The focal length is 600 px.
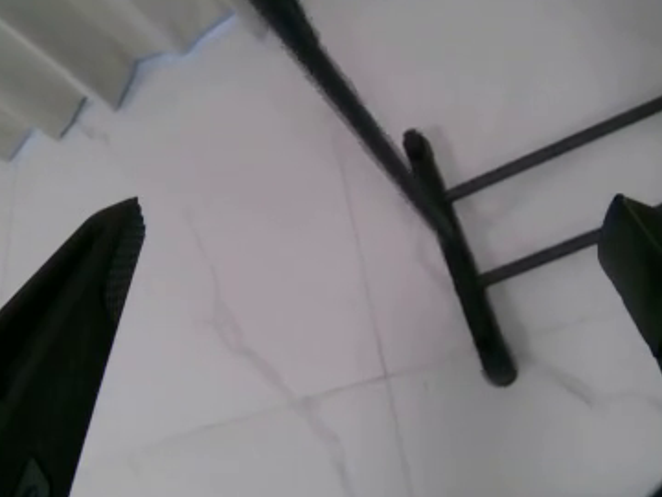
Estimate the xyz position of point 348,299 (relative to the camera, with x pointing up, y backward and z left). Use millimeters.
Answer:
(-76, -916, -26)

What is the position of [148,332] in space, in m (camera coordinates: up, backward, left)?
(-0.148, -1.061, 0.324)

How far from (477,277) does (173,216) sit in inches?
23.60

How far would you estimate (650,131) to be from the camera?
2.663 feet

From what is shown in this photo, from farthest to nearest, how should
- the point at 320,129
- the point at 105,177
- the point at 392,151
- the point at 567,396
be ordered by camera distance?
the point at 105,177
the point at 320,129
the point at 567,396
the point at 392,151

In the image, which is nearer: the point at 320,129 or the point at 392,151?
the point at 392,151

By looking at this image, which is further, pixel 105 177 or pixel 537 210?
pixel 105 177

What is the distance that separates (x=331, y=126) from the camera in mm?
1054

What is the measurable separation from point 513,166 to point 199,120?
644 mm

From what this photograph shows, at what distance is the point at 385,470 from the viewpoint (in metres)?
0.805

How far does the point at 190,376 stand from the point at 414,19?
2.412 ft

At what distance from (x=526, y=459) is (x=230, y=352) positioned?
0.472m

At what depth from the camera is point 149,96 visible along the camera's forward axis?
4.262 feet

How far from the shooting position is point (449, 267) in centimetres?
83.1

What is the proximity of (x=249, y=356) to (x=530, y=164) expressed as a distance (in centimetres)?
51.6

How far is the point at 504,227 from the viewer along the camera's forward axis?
85.0cm

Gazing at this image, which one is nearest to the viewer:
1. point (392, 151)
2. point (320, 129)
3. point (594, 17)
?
point (392, 151)

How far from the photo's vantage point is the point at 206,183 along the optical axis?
1.130 metres

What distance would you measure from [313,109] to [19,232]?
0.731m

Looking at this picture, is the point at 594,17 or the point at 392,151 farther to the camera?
the point at 594,17

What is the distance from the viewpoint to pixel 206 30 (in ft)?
4.201

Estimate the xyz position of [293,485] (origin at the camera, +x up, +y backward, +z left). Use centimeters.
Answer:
(-33.2, -85.1, 5.3)

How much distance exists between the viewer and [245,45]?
1.234 meters
